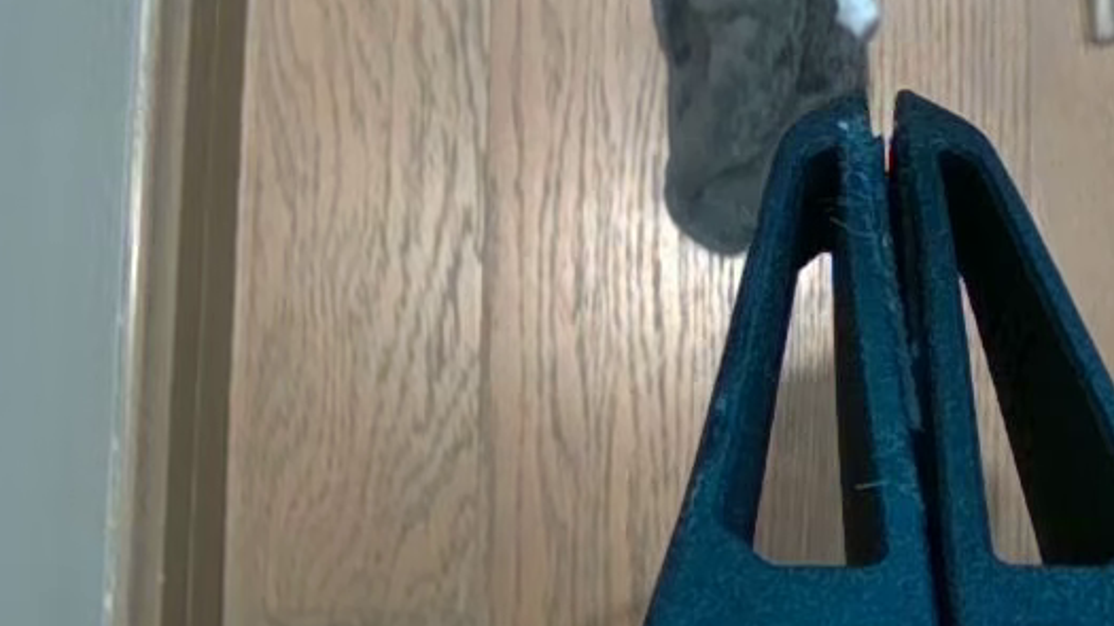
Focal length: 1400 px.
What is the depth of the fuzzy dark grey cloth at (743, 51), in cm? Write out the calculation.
Real span ≈ 9.2 cm
Opposite edges: (666, 57), (863, 44)
Apparent span = √((863 − 666)² + (57 − 44)²) = 197 px
Distance from the camera = focal length × real span ÷ apparent span = 1400 × 9.2 ÷ 197 = 65.4 cm
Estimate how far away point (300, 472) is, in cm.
64.0
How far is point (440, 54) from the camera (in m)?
0.654
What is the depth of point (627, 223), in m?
0.649
